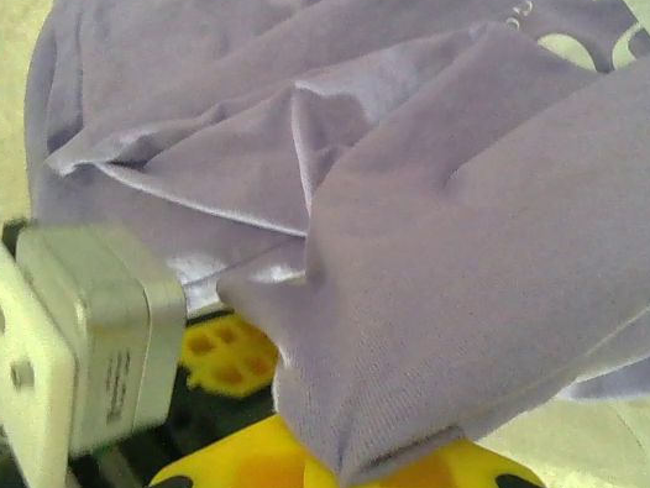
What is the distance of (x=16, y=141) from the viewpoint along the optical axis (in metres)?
0.37

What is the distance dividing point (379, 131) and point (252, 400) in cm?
12.1

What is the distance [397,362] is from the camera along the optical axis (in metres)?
0.08

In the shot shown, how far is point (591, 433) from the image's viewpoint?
21.3cm

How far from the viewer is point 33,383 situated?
99 millimetres

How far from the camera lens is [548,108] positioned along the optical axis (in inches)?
7.22

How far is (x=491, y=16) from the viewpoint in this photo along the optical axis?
0.725 ft

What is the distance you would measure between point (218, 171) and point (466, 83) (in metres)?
0.14

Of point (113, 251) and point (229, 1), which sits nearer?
point (113, 251)

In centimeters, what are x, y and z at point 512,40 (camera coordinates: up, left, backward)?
(8.7, -8.0, -20.4)

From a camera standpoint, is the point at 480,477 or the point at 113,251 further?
the point at 113,251

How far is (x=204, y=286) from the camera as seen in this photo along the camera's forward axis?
279 mm

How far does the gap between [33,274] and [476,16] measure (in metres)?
0.21

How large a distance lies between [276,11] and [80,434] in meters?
0.23

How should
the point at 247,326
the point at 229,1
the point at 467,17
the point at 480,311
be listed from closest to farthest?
the point at 480,311 < the point at 247,326 < the point at 467,17 < the point at 229,1

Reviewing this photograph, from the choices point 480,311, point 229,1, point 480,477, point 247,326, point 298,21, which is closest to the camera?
point 480,477

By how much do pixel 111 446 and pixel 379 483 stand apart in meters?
0.10

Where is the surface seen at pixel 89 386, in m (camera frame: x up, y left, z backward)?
(-0.030, 0.050, -0.103)

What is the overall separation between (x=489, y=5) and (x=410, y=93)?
0.06 meters

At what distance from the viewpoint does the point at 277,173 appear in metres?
0.25

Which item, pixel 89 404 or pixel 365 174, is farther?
pixel 365 174

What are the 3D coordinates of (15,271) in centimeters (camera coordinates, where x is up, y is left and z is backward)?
(-0.6, 6.6, -10.4)

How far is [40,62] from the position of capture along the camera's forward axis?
334mm
